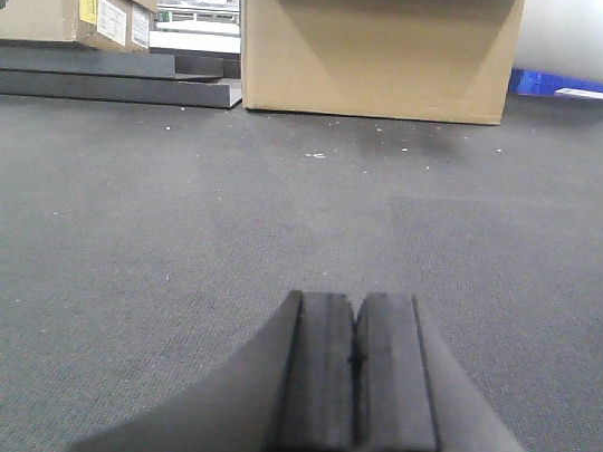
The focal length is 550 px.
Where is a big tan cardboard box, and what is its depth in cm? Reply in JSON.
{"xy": [418, 46], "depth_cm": 90.9}
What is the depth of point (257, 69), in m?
0.896
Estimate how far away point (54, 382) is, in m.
0.302
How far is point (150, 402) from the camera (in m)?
0.293
